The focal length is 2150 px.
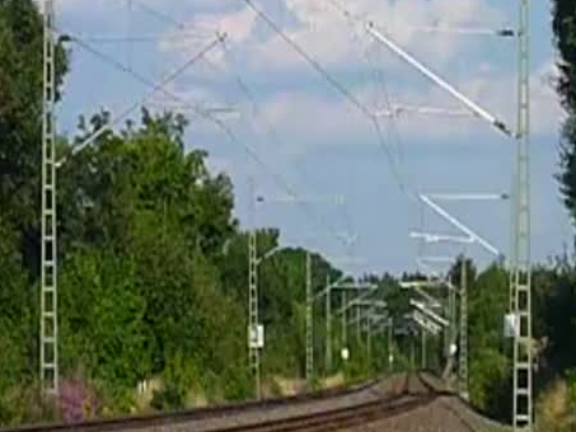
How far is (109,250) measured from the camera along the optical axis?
77677mm

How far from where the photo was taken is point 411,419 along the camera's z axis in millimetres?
50921

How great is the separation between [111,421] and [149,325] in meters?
33.6

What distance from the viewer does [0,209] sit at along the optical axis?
7888cm

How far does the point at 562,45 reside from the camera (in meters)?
65.7

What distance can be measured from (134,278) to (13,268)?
38.9 ft

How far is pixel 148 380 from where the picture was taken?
75.4m

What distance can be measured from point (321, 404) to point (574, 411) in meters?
33.7

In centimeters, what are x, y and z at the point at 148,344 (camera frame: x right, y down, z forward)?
(-498, 460, 7658)

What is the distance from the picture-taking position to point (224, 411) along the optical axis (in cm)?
5502

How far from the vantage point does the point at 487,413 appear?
79.8 m

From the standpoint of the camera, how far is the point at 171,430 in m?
40.8

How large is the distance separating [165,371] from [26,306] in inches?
547

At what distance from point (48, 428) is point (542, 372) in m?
33.6

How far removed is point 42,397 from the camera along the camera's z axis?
50988 mm

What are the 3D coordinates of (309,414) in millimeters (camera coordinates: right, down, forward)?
(496, 4580, 49618)

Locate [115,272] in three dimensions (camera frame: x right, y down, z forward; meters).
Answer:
(-5.92, 1.94, 73.57)
